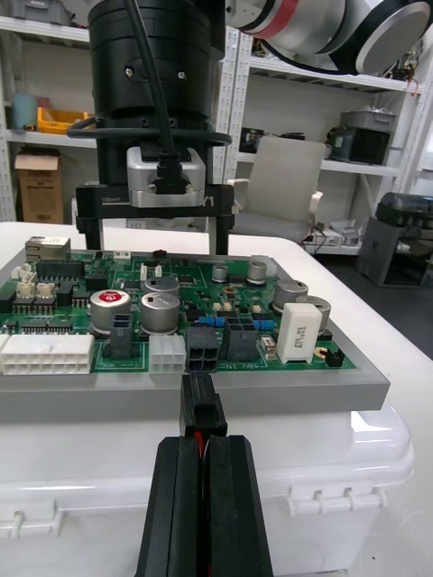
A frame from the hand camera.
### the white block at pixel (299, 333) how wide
around 0.6 in

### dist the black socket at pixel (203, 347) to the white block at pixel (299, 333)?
around 1.6 in

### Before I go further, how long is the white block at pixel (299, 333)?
around 1.0 in

